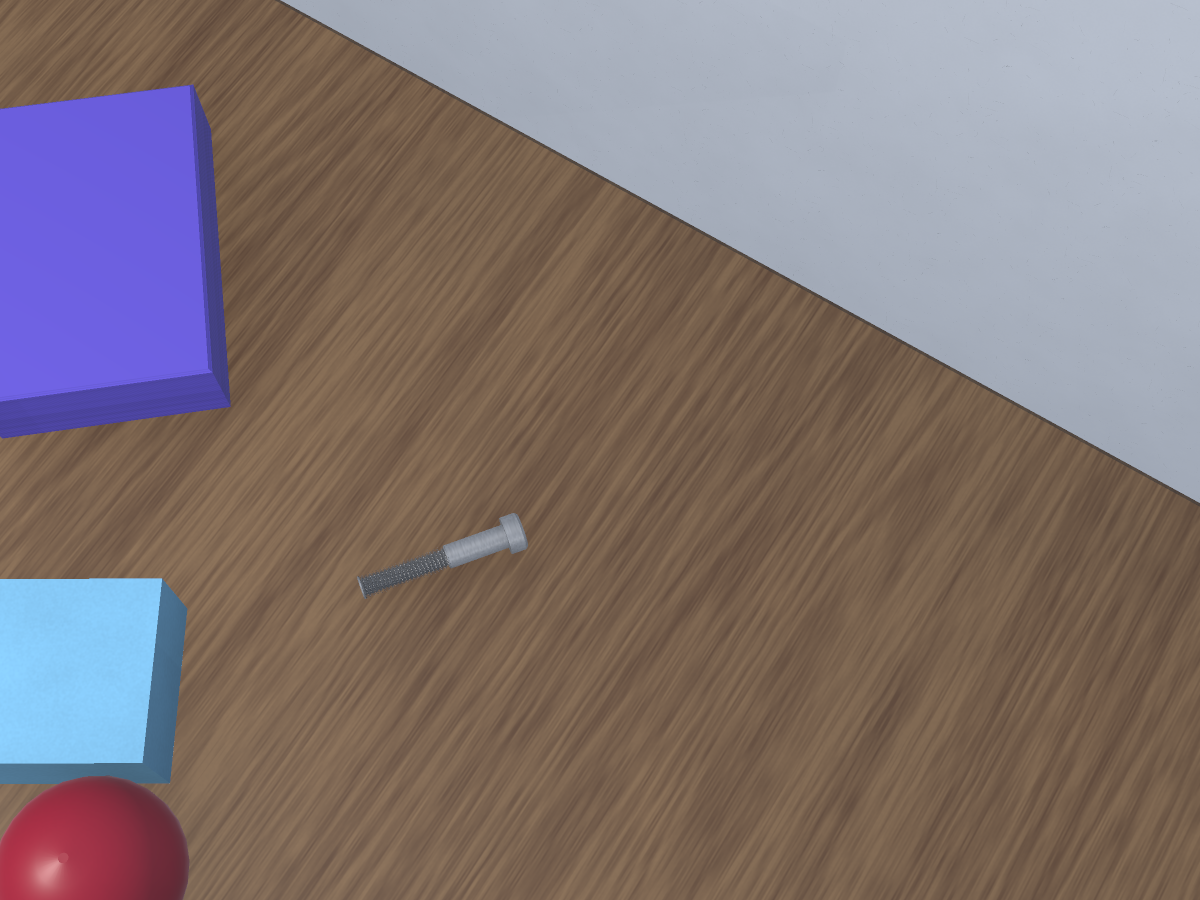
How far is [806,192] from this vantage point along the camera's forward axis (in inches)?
32.20

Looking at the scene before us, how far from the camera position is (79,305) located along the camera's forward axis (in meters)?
0.380

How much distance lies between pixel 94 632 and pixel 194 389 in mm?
67

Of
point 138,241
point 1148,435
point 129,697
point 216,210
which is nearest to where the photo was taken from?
point 129,697

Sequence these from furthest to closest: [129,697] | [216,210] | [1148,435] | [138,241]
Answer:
1. [1148,435]
2. [216,210]
3. [138,241]
4. [129,697]

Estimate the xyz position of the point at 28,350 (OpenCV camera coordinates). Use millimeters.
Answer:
(-138, -24, 375)

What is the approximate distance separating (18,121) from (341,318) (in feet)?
0.318

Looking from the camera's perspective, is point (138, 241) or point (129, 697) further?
point (138, 241)

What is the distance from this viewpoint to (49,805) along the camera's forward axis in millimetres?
320

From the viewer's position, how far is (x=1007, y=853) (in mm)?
352

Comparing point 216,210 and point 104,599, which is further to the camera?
point 216,210

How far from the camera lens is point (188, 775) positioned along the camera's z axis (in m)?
0.358

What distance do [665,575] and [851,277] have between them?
1.695 ft

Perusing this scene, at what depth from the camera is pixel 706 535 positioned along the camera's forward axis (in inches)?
15.00

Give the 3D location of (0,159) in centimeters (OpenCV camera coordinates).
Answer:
(-15.3, -7.4, 39.6)

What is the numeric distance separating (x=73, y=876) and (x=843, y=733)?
171 millimetres

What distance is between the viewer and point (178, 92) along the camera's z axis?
1.325 feet

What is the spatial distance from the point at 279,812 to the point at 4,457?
11.6cm

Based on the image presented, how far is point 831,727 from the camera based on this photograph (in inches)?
14.28

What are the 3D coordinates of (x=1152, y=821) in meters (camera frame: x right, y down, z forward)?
(0.126, 0.085, 0.355)

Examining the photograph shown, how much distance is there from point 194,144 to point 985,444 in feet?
0.706

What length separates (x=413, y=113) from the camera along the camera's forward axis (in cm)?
42.8
